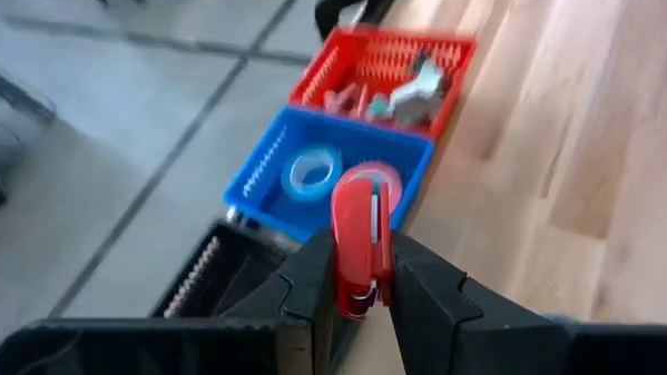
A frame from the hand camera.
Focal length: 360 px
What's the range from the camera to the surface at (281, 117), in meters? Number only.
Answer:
0.346
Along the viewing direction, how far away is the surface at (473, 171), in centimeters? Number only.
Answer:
32.2
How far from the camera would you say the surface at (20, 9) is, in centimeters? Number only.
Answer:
363.9
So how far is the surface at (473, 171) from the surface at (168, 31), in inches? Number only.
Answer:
107.6
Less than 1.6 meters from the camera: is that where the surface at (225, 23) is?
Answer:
No.
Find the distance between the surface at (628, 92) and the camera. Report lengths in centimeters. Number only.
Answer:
31.7
